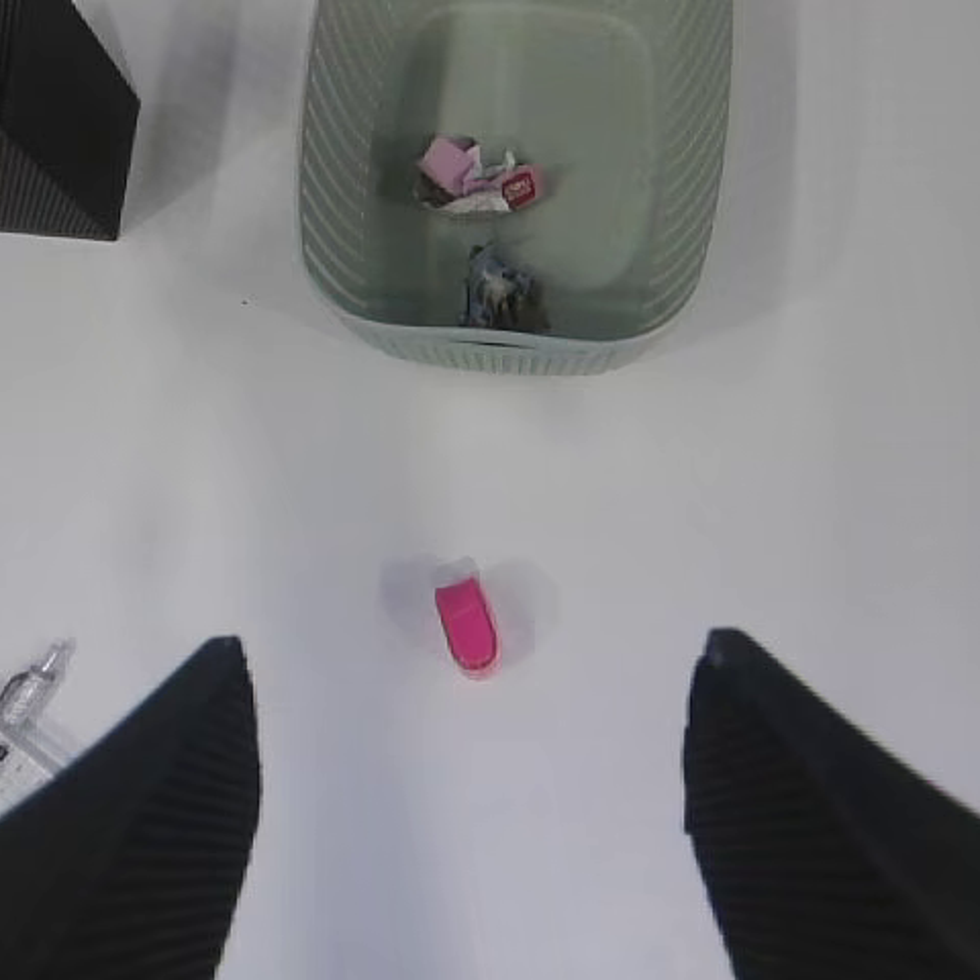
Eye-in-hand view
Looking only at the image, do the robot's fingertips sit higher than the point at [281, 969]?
Yes

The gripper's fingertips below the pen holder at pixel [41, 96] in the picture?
Yes

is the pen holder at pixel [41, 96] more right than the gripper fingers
No

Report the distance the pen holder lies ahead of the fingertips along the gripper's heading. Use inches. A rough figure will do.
~12 inches

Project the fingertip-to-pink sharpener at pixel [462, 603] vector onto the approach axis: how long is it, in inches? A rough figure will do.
~9 inches

